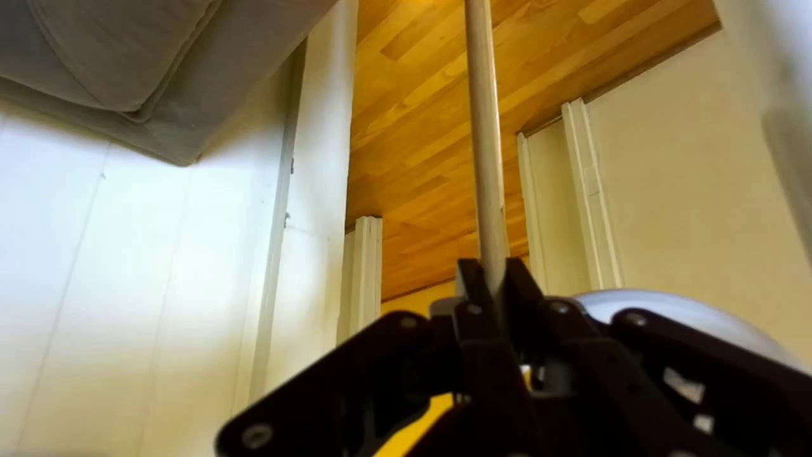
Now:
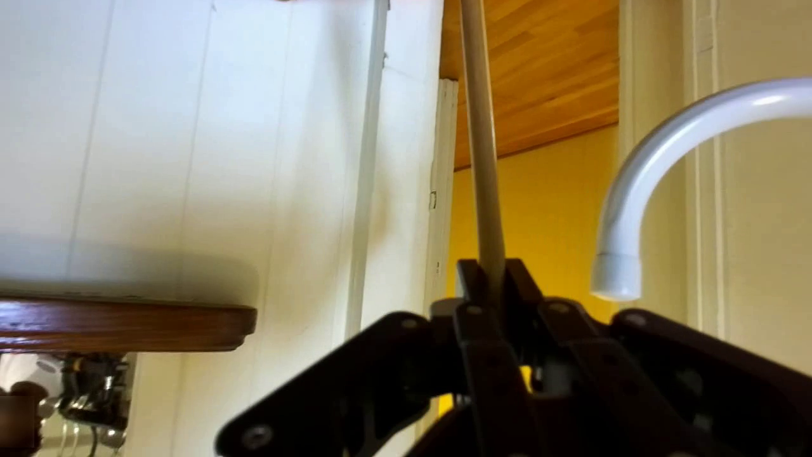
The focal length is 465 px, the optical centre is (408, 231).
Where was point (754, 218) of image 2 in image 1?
hidden
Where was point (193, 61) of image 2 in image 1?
[72, 227]
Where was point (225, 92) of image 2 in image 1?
[106, 257]
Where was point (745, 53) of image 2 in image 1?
[626, 197]
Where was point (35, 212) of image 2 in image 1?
out of view
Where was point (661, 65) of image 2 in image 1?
[560, 205]
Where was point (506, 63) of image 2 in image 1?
[426, 202]
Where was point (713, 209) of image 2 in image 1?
hidden
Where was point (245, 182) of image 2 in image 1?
[118, 355]
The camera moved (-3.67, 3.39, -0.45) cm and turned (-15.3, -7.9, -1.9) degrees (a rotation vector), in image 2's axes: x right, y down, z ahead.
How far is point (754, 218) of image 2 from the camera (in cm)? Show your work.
Match in image 1: hidden, so can't triangulate
Estimated depth: about 103.7 cm
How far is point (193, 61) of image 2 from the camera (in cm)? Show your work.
Match in image 1: (72, 227)
Lens distortion: small
Corrected for the turn = (72, 227) rotated by (15.3, 7.9, 1.9) degrees = (153, 95)
Parallax in x = 153 - 193 = -40 px
Pixels from centre = 153 - 408 = -255 px
Depth = (focal length * move right - pixels from centre * move ahead) / parallax = (465 * (-3.67) - (-255) * (-0.45)) / (-40) = (-1706.55 - 114.75) / (-40) = -1821.3 / (-40) = 45.5 cm
